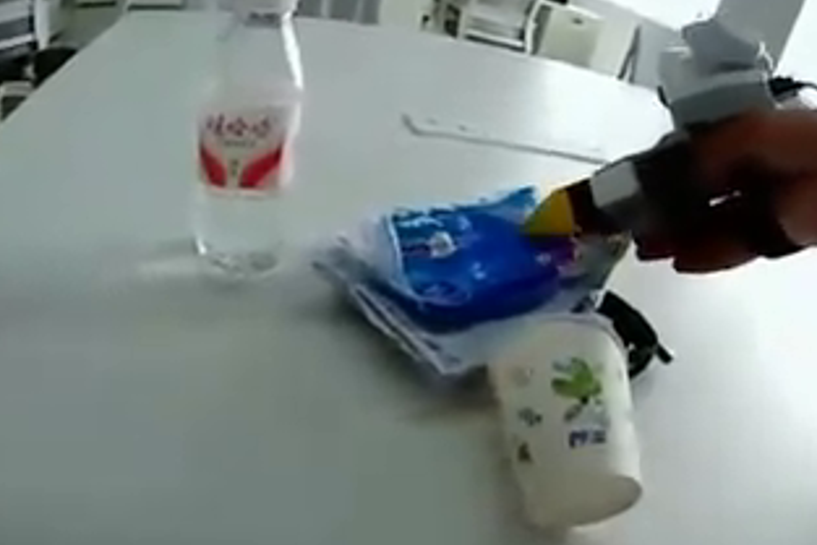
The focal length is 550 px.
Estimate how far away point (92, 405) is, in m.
0.217
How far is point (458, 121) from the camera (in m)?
0.599
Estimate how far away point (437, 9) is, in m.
3.126
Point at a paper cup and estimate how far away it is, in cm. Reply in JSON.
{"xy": [562, 371], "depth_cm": 23.1}
